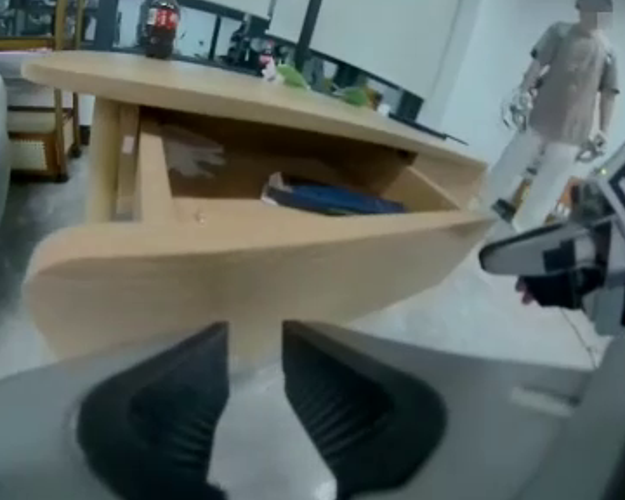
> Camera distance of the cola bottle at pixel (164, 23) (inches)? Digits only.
12.1
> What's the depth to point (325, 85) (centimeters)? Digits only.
165.4
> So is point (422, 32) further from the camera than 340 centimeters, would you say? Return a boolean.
False
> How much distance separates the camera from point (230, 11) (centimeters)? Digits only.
93.9
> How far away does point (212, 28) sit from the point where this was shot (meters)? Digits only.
1.017
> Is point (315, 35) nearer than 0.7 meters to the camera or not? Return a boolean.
False
